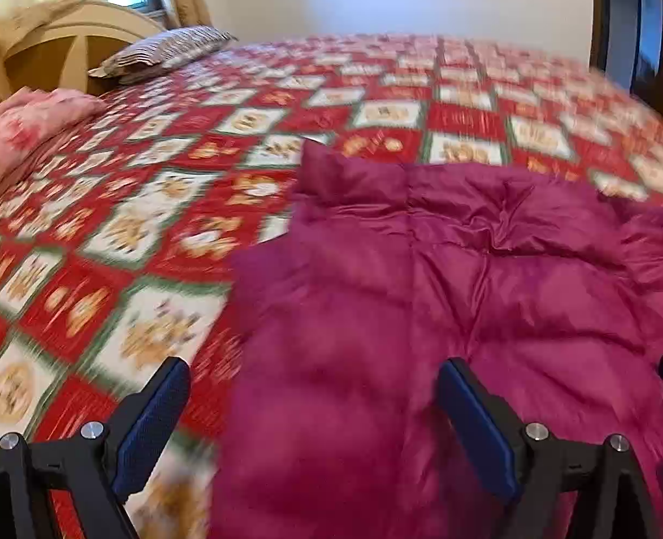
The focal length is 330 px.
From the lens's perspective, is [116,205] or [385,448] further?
[116,205]

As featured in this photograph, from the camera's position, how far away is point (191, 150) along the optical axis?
0.377 metres

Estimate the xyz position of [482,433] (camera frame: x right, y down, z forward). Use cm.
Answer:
(3.9, 4.2, 7.2)

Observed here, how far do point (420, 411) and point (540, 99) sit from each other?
0.566 meters

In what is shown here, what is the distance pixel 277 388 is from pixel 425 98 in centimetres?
43.1

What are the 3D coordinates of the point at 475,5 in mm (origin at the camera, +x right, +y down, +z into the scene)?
(894, -1572, 1387)

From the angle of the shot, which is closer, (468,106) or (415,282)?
(415,282)

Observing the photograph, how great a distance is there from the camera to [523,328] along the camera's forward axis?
4.78 inches

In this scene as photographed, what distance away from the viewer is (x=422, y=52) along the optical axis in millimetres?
719

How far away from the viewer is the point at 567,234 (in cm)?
14.4

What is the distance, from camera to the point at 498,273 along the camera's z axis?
0.141m

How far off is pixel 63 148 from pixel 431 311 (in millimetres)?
846

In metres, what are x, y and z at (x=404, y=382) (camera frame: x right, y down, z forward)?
(0.027, 0.041, 0.114)

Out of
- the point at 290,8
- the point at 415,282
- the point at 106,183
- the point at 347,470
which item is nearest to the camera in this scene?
the point at 347,470

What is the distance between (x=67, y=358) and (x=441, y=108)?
18.46 inches

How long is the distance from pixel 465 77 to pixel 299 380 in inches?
24.26

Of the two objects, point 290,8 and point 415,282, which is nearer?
point 415,282

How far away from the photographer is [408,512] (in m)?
0.085

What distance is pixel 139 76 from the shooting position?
95.3 centimetres

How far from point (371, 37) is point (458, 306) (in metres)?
1.188

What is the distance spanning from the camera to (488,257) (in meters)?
0.151

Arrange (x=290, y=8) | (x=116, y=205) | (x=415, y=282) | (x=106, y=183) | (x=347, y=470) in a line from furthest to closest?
1. (x=290, y=8)
2. (x=106, y=183)
3. (x=116, y=205)
4. (x=415, y=282)
5. (x=347, y=470)

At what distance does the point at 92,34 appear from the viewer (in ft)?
2.803
